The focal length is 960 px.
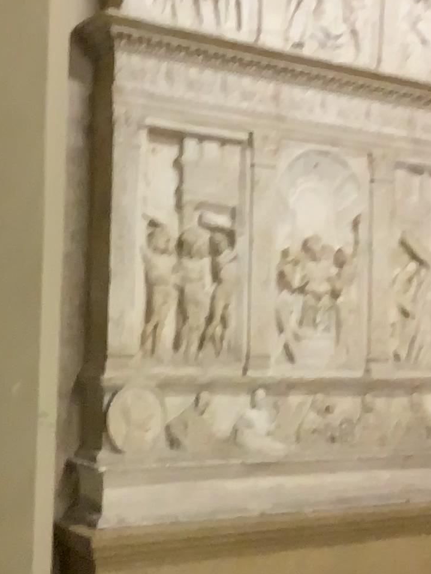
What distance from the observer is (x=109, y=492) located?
156 inches

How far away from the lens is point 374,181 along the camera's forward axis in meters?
5.06

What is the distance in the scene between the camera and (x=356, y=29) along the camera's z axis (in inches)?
194

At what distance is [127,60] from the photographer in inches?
163

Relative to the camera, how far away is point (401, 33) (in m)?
5.13

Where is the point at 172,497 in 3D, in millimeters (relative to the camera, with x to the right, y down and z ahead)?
(-184, 904, 4114)

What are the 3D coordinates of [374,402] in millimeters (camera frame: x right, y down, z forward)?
(806, 587, 4953)

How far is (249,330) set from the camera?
179 inches

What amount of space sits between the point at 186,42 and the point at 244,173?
66 centimetres

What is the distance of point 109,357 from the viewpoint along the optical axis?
4.11 meters

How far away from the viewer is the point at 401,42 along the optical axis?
5.13 metres

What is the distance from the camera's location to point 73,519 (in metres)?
3.97

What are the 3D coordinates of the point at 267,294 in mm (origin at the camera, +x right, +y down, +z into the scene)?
(243, 37, 4619)
